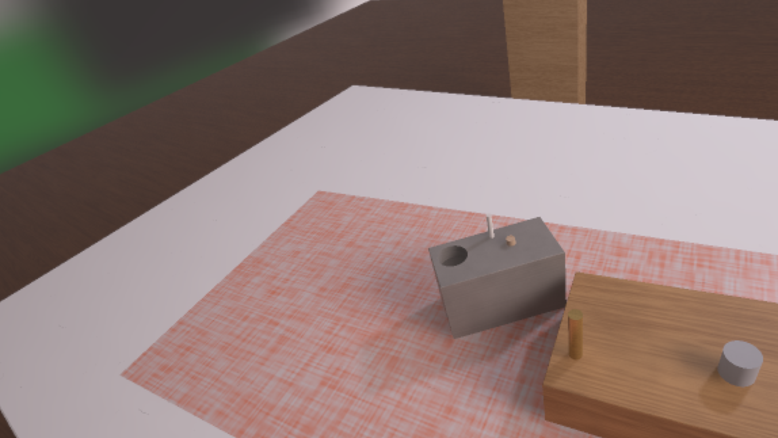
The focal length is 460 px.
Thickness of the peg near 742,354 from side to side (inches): 0.9
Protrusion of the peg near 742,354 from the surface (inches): 0.8
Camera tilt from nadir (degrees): 56
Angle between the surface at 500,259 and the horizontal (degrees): 0
